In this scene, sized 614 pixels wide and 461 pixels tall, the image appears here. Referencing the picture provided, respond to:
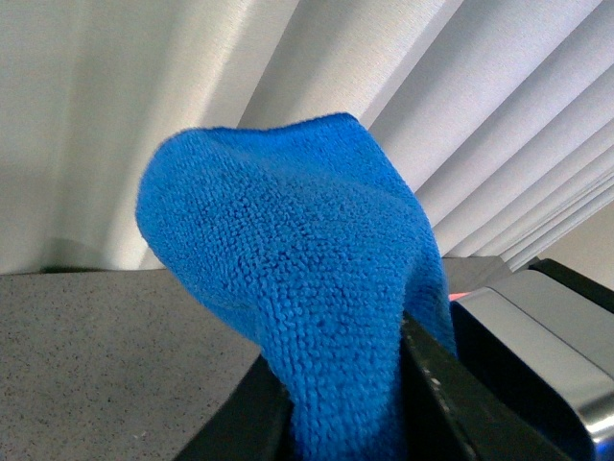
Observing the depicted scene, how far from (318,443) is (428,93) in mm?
447

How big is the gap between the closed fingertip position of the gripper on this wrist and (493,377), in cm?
6.0

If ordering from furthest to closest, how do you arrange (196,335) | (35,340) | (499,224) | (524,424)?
(499,224)
(196,335)
(35,340)
(524,424)

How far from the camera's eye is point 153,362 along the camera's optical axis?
41.2cm

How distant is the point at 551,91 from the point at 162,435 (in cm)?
62.3

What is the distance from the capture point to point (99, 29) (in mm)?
276

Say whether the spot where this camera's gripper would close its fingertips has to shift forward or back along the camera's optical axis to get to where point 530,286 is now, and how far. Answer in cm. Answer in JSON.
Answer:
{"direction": "forward", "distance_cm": 3.2}

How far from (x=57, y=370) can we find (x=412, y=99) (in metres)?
0.465

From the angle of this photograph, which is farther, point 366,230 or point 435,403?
point 366,230

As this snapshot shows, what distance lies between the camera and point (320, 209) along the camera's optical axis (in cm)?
8.9

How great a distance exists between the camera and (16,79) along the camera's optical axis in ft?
0.860

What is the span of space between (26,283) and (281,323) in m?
0.444

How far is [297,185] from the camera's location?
97mm

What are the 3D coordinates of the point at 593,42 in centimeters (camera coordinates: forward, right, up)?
(46.5, 35.1, 23.7)

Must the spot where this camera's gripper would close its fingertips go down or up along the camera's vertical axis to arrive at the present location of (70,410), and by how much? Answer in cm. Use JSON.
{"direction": "down", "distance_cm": 13.6}

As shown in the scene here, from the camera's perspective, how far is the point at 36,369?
35.2 centimetres

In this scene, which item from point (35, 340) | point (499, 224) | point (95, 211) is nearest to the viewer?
point (35, 340)

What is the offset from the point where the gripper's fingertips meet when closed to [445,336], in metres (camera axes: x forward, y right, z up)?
(0.010, 0.032, -0.008)

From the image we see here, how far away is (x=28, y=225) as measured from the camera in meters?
0.376

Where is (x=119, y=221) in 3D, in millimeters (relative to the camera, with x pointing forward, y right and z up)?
(428, -210, 17)

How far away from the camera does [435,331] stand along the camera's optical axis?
0.362 feet

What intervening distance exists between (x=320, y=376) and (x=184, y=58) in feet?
0.968

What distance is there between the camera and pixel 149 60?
0.984 feet

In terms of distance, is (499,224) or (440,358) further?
(499,224)

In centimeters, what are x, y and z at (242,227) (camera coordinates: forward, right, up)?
(8.5, -1.4, 0.2)

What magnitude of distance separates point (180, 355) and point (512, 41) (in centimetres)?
50.7

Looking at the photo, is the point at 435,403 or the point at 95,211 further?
the point at 95,211
